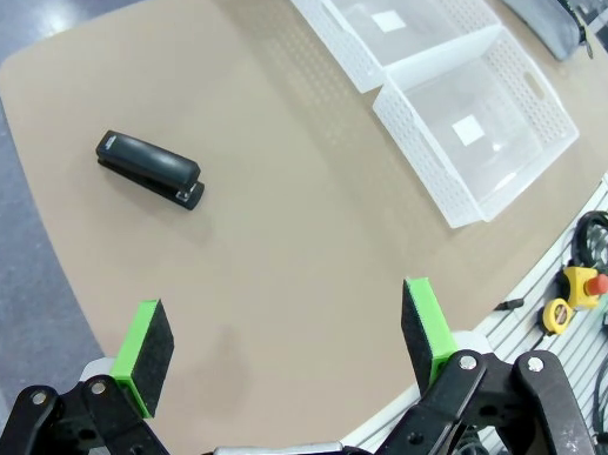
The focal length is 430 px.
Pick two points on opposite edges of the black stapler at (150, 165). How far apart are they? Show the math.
True size ≈ 12.0 cm
Opposite edges: (101, 140), (202, 191)
Apparent size = √((202 − 101)² + (191 − 140)²) = 113 px
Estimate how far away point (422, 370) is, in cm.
10.2
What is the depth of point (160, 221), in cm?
44.6
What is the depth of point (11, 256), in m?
1.254
